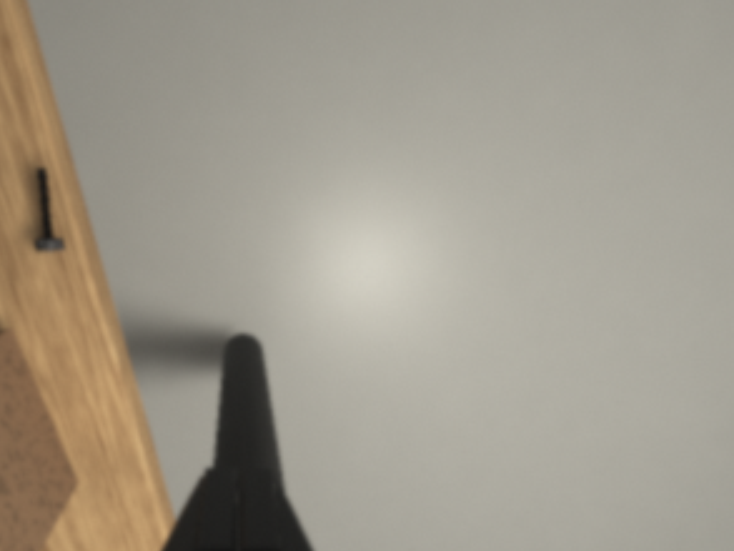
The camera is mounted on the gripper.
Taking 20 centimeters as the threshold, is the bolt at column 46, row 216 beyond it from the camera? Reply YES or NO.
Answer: YES.
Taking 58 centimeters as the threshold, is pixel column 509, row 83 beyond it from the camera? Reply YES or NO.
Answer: YES.
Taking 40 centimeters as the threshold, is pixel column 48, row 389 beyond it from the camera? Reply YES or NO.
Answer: NO.
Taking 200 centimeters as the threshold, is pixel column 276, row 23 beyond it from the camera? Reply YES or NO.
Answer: NO.
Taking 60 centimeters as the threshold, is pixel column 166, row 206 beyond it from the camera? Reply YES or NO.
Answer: YES.
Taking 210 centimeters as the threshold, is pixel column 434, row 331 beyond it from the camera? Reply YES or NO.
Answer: NO.
